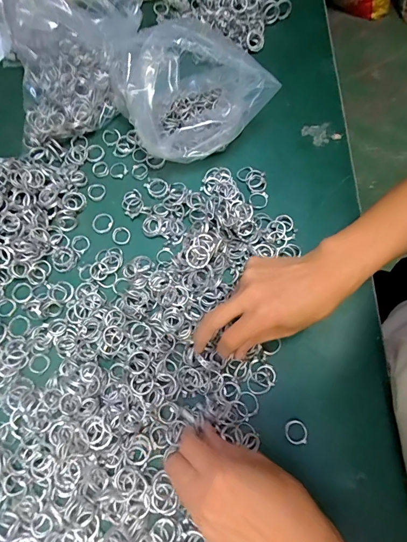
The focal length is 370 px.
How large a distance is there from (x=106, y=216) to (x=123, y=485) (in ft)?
0.898

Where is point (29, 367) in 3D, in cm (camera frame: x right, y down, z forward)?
(-17.5, 9.7, 37.1)

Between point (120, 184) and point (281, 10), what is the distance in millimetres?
325

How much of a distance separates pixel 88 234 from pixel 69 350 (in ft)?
0.429

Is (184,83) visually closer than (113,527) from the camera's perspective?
No

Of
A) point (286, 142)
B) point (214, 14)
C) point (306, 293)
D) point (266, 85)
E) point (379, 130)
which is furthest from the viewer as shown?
point (379, 130)

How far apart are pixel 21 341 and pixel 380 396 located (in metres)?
0.354

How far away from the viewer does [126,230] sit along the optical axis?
1.368ft

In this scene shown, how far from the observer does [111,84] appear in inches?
17.20

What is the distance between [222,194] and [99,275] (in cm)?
16.3

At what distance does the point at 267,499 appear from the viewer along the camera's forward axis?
0.250m

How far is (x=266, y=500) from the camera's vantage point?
0.818ft

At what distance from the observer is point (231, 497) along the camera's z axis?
9.80 inches

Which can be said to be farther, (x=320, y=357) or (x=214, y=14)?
(x=214, y=14)

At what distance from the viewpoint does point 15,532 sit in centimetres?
31.3

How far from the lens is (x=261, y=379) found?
13.79 inches

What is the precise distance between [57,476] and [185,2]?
0.601 m

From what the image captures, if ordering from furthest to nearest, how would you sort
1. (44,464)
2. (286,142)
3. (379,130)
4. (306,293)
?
(379,130)
(286,142)
(44,464)
(306,293)

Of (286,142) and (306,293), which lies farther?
(286,142)

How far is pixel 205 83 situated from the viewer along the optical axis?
0.441m

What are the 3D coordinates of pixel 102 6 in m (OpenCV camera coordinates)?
(-0.118, -0.309, 0.428)

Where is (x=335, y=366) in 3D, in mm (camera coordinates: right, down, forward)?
(127, 92, 354)

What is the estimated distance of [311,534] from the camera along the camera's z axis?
245mm
